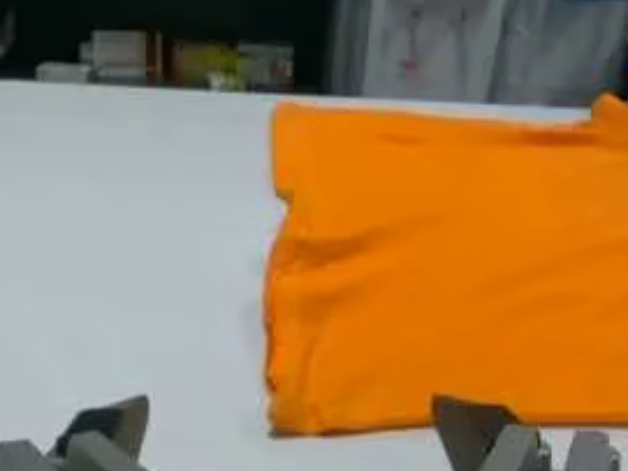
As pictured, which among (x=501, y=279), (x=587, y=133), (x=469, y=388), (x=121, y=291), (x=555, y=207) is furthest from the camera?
(x=587, y=133)

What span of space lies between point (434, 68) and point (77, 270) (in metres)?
1.451

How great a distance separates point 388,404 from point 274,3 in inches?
70.25

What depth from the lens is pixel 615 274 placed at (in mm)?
487

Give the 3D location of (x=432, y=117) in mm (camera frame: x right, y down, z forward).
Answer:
(108, -110, 717)

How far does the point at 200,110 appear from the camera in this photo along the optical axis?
2.353ft

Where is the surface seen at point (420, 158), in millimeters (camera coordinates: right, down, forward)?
(87, -64, 642)

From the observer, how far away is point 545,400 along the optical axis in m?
0.368

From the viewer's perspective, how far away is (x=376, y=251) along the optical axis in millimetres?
489

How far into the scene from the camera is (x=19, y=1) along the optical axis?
1.948m

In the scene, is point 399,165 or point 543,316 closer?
point 543,316

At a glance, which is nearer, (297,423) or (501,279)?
(297,423)

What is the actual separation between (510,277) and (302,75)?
162.9 cm

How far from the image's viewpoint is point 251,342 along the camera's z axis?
1.288 ft

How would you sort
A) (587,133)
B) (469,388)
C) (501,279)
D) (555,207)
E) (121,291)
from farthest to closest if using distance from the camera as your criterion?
1. (587,133)
2. (555,207)
3. (501,279)
4. (121,291)
5. (469,388)

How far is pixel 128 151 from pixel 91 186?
7.3cm

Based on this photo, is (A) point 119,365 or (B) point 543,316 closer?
(A) point 119,365

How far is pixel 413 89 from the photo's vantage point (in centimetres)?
178.9

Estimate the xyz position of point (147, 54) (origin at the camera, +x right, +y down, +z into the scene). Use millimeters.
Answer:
(-434, -466, 1940)

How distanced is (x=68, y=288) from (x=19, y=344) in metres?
0.057

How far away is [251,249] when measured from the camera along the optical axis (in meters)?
0.480

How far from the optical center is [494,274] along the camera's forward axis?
18.71 inches

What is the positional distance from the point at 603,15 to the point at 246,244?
6.252 feet
